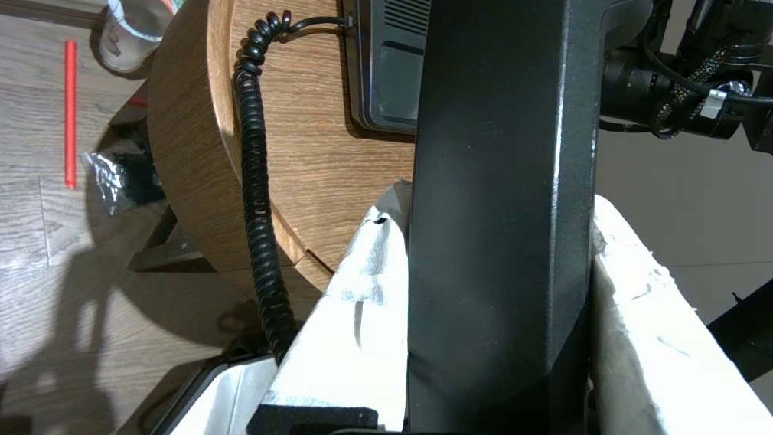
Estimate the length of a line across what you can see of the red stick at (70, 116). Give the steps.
True size ≈ 23.4 cm
Edges: (70, 40), (70, 188)
Apparent size = 188 - 40 = 148 px
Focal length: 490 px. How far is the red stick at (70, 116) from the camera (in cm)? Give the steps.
Distance = focal length × true size / apparent size = 490 × 23.4 / 148 = 77.5 cm
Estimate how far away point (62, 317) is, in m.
0.710
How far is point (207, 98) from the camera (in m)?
0.312
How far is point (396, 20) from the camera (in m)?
0.369
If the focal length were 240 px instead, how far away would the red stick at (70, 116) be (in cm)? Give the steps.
Distance = focal length × true size / apparent size = 240 × 23.4 / 148 = 37.9 cm
